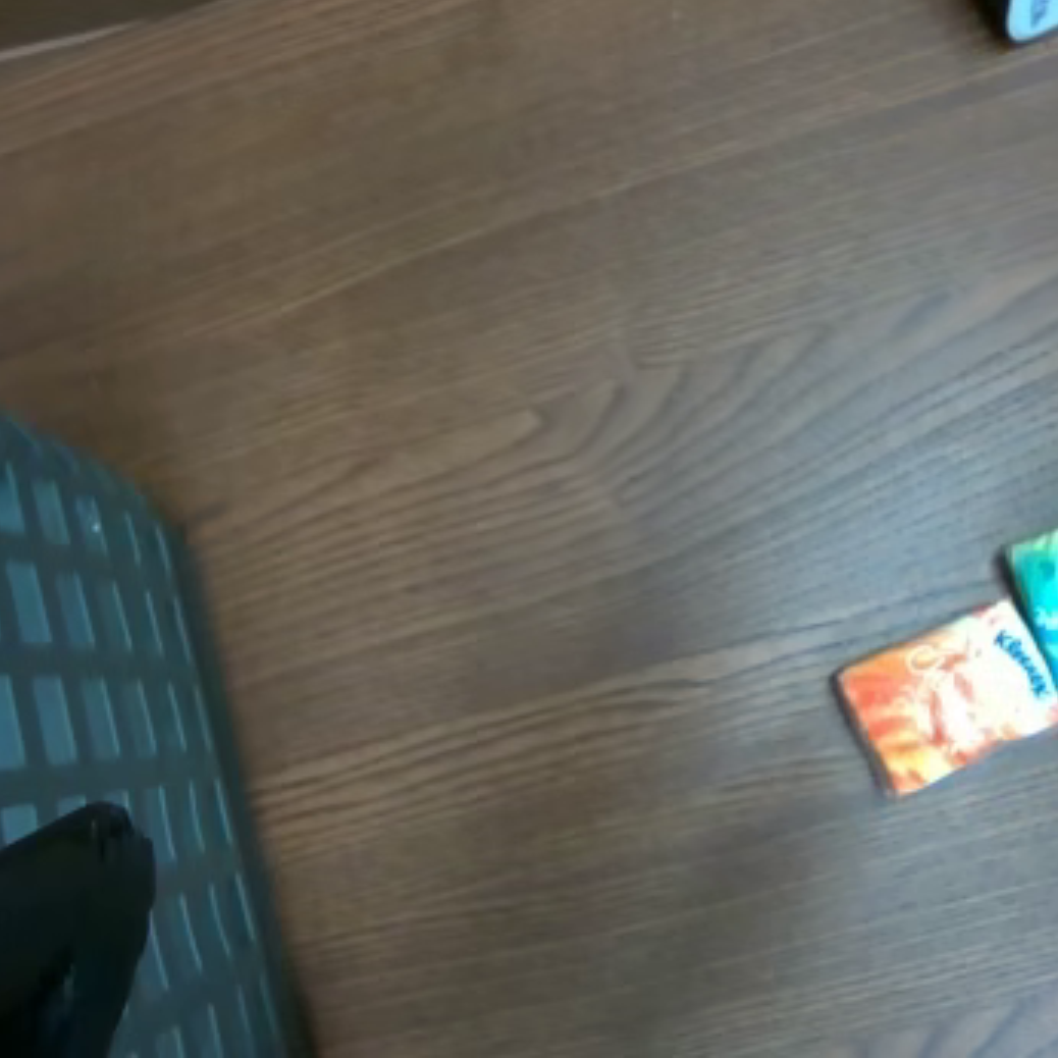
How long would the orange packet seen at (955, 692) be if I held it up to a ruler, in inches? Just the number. 2.9
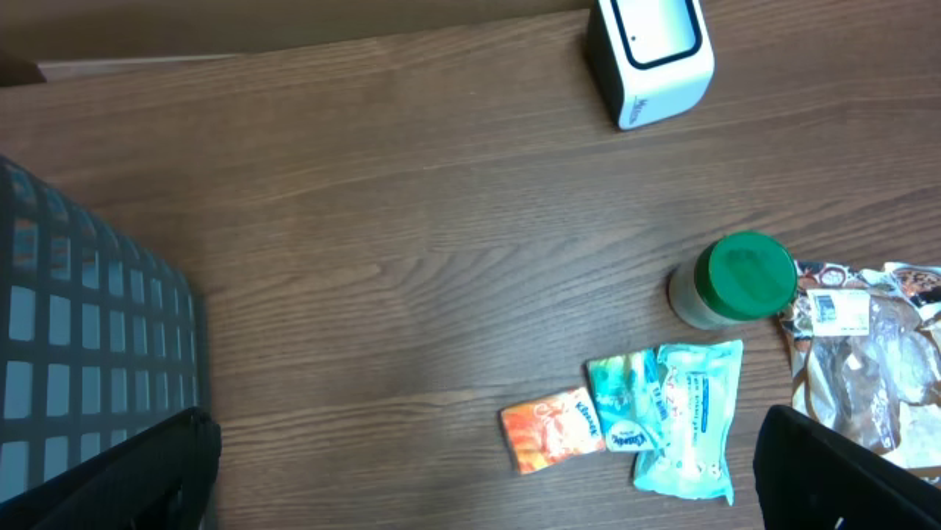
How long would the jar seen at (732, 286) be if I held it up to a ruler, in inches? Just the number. 3.8
